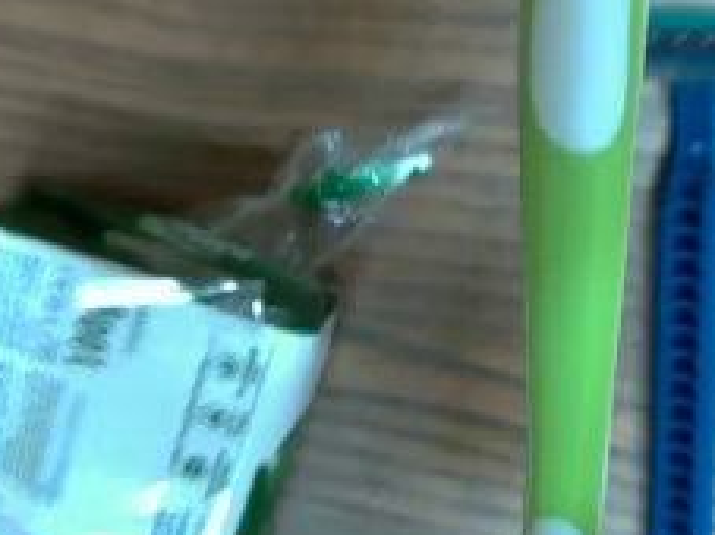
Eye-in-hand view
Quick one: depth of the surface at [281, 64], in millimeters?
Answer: 178
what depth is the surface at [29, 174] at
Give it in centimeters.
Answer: 19.0
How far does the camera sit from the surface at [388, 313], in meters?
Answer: 0.187
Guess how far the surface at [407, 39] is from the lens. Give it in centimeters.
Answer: 17.4
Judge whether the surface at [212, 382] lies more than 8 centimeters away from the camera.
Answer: Yes
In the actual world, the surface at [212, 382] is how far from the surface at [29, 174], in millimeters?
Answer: 54
